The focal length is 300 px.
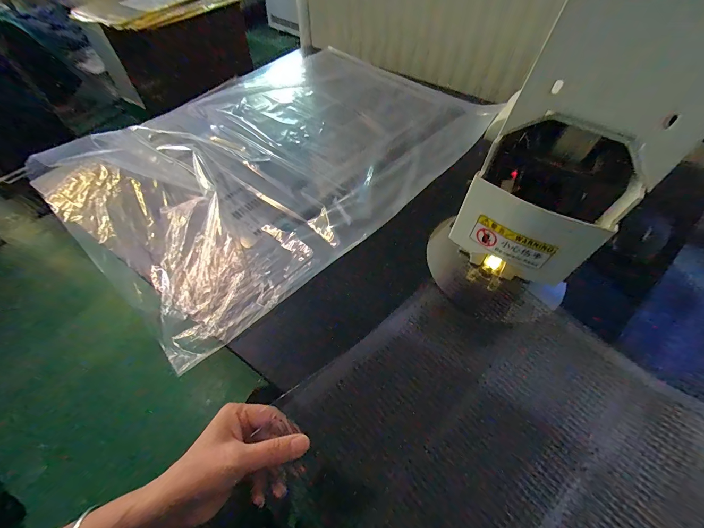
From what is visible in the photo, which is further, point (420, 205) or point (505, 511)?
point (420, 205)

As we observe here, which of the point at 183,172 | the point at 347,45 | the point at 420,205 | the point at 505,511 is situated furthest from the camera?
the point at 347,45

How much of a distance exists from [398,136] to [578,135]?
0.345 m

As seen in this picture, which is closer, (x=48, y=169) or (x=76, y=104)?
(x=48, y=169)

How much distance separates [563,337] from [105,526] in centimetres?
46.1

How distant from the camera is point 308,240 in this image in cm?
41.6

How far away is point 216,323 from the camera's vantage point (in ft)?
1.126

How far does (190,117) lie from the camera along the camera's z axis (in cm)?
60.7

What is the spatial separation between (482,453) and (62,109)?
8.185ft

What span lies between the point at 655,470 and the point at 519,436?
0.111m

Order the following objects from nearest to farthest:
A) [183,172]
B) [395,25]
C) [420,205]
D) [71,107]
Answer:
[420,205] → [183,172] → [395,25] → [71,107]

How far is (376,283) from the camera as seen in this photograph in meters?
0.376

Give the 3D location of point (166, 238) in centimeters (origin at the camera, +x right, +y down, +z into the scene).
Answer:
(-26.1, -3.6, 41.9)

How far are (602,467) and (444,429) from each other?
13.9 centimetres

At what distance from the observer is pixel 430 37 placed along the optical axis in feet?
2.531

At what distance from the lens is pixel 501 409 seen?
0.979ft

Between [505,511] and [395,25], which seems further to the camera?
[395,25]

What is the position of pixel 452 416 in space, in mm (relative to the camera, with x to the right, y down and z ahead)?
(99, 150, 294)

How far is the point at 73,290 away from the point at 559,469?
55.0 cm

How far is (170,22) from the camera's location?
4.455 feet

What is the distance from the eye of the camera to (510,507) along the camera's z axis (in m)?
0.253

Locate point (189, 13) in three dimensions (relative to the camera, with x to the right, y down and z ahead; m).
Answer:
(-0.758, -1.167, 1.394)

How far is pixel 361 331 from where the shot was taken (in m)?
0.340
